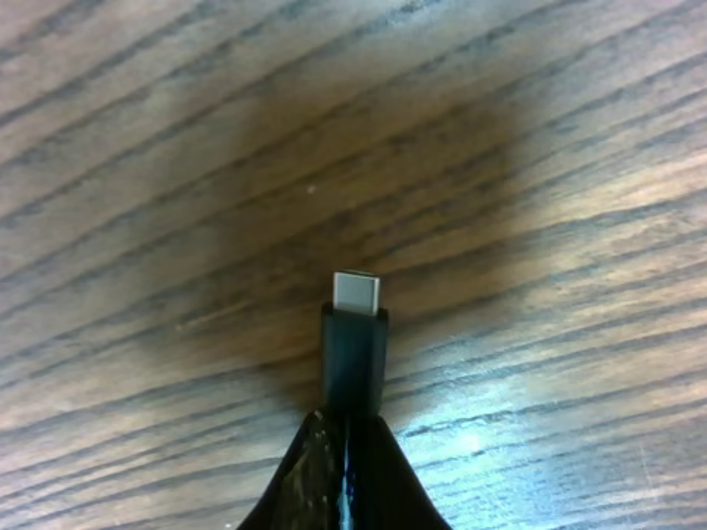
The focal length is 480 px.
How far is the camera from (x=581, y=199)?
0.08m

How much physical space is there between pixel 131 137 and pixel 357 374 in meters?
0.06

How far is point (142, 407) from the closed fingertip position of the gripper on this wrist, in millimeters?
45

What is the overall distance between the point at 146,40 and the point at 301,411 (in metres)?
0.07

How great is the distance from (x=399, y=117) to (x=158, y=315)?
58 millimetres

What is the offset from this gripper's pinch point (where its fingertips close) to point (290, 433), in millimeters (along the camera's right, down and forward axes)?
(-14, 1, 5)

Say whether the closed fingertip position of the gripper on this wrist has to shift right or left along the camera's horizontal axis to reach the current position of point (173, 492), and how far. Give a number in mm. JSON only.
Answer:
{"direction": "left", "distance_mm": 41}

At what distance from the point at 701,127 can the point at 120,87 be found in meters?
0.10

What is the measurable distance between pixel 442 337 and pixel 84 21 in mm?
82

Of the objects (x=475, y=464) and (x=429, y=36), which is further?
(x=475, y=464)

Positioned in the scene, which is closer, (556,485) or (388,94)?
(388,94)

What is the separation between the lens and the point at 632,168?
0.08m

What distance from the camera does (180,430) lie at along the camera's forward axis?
0.10 m

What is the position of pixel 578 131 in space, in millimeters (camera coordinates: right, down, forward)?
(38, -22, 79)

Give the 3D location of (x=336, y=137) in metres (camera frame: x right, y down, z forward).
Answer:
(-0.003, -0.022, 0.081)

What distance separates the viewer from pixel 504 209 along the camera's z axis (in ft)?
0.28

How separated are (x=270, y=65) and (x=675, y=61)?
65mm

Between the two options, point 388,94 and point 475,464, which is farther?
point 475,464

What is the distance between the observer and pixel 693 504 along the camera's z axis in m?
0.10

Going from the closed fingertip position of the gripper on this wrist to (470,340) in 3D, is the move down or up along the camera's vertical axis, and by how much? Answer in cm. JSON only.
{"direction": "up", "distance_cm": 2.0}

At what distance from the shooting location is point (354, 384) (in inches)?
3.49

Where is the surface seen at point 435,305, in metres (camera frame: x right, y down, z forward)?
(0.015, 0.008, 0.090)

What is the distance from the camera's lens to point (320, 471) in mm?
68

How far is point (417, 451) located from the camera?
0.329 feet

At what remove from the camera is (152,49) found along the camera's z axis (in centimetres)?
7.7
